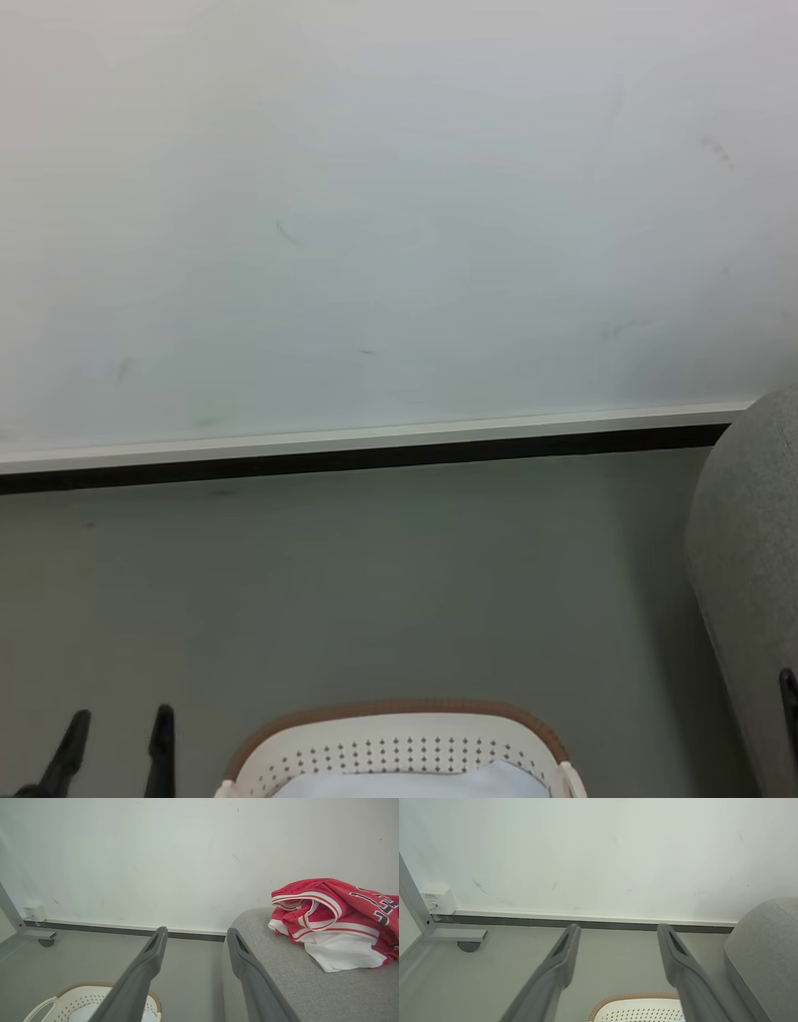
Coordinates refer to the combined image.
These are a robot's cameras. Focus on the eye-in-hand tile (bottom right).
How far does the spot at (522,884) sit from the basket at (633,1013)? I need it in millimetres. A rough figure will do. Return JSON.
Answer:
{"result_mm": 564}
dist the spot at (448,846) to the spot at (643,814)? I need it in millimetres. A rough figure will do. Return JSON.
Answer:
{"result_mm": 626}
What's the z-distance of the basket at (633,1013) from the camera? I need it in millimetres. A rough figure will do. Return JSON.
Answer:
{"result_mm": 451}
